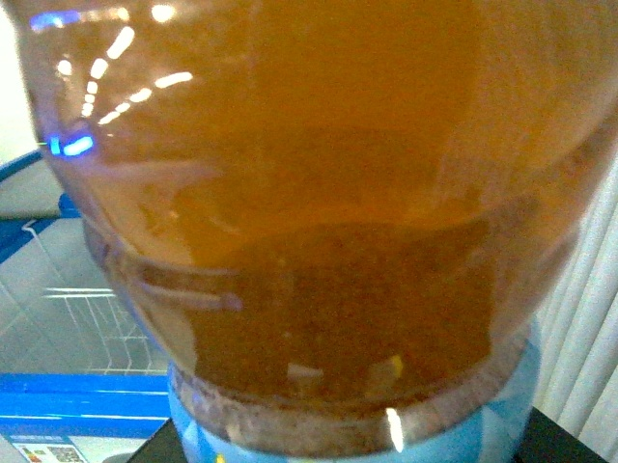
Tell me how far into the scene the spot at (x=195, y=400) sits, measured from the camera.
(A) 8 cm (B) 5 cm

(A) 8 cm

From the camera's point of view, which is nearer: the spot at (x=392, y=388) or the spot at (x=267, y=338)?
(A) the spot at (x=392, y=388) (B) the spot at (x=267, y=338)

(A) the spot at (x=392, y=388)

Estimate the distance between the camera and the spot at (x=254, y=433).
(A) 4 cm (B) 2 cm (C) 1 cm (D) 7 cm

(D) 7 cm

